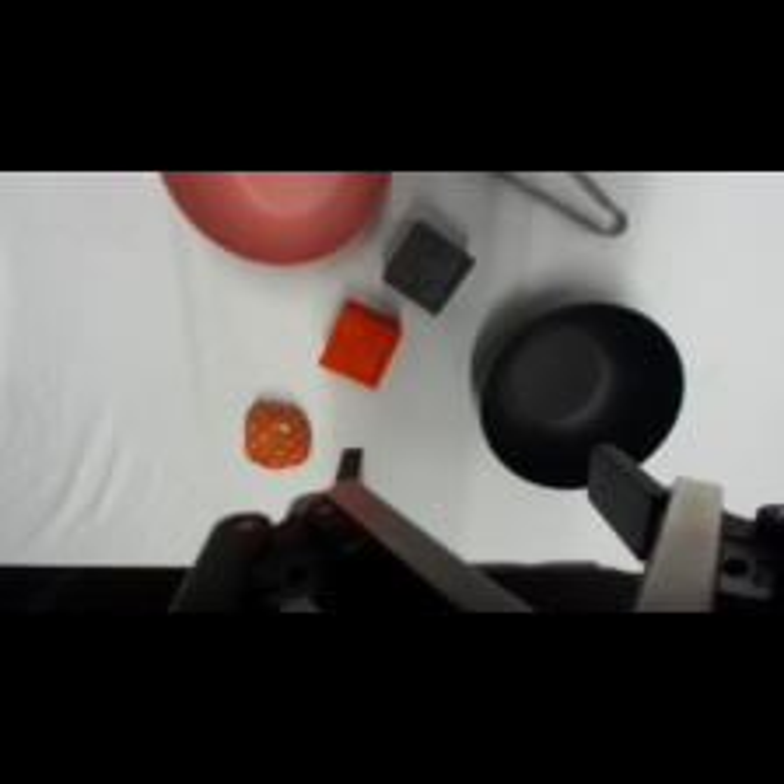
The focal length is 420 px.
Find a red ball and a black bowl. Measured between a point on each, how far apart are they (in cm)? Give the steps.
Red ball: pixel (274, 435), depth ~ 40.3 cm
Black bowl: pixel (579, 390), depth ~ 42.6 cm
Gap in the image plane ~ 30.3 cm
Depth gap = 42.6 - 40.3 = 2.3 cm
Distance = sqrt(gap in the image plane**2 + depth gap**2) = sqrt(30.3**2 + 2.3**2) = 30.4 cm
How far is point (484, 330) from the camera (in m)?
0.41
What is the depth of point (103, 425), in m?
0.45
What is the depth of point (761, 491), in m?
0.47
